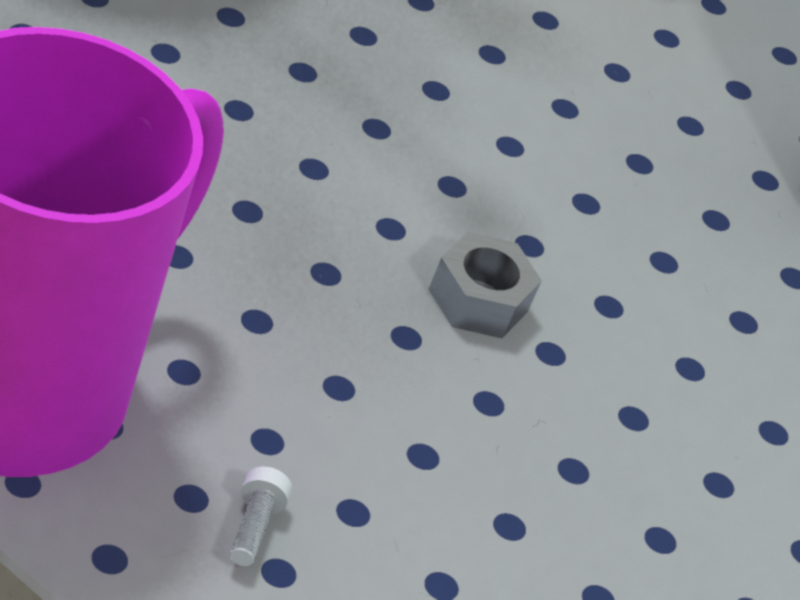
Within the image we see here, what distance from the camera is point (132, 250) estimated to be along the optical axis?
692mm

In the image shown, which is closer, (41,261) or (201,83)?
(41,261)

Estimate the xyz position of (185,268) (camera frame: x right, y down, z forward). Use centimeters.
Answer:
(-7.4, -1.1, 83.4)

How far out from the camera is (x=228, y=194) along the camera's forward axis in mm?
866

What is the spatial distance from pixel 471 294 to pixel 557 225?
0.251 feet

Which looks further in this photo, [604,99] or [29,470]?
[604,99]

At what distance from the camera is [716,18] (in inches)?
40.19

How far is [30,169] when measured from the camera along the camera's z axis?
76.4 cm

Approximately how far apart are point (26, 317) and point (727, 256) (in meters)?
0.319

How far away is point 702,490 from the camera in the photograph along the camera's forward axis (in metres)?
0.829

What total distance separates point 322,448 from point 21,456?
104mm

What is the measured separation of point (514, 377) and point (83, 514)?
0.171m

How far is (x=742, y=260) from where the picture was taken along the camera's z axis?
36.12 inches

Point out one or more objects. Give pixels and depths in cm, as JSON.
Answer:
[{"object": "bolt", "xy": [261, 502], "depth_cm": 75.7}]

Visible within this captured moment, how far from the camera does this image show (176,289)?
826 millimetres

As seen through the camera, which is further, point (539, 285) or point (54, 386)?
point (539, 285)

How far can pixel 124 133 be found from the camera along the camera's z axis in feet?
2.447

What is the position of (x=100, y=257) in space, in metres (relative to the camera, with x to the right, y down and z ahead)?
(-0.085, -0.012, 0.687)
